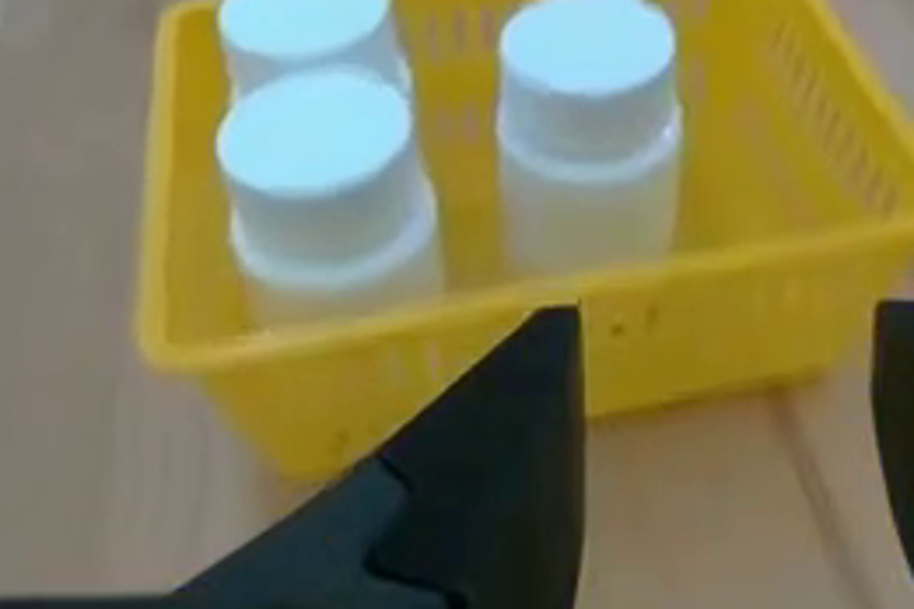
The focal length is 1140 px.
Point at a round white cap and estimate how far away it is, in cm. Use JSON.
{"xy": [586, 43], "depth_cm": 22.2}
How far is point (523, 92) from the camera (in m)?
0.216
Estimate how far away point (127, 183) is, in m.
0.295
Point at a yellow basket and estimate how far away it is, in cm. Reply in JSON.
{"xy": [821, 187], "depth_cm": 25.7}
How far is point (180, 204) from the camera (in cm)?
21.1
